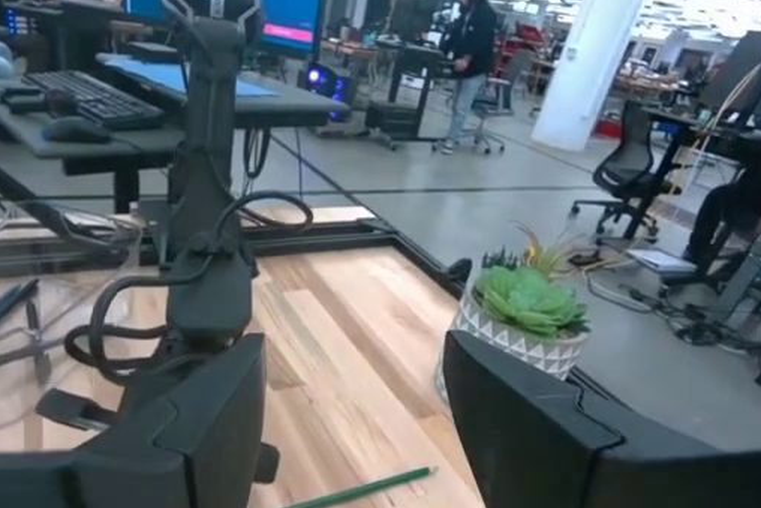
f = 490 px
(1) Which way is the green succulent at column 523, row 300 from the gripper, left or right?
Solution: right
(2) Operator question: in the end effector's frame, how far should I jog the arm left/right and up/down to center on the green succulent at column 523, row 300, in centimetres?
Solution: 20.2 to the right and 15.0 down
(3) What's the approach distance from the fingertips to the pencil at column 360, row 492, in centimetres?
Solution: 24.0
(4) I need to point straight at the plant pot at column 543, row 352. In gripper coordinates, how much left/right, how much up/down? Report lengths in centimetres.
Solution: 21.7 to the right and 19.4 down
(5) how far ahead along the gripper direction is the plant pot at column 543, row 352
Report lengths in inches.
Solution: 12.6
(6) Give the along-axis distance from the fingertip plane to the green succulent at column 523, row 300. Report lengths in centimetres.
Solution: 34.7
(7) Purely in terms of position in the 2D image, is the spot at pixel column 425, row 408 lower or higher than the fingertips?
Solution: lower
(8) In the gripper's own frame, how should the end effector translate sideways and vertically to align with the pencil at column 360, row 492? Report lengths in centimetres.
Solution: 3.3 to the right and 28.9 down
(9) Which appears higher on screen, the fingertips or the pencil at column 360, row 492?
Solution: the fingertips
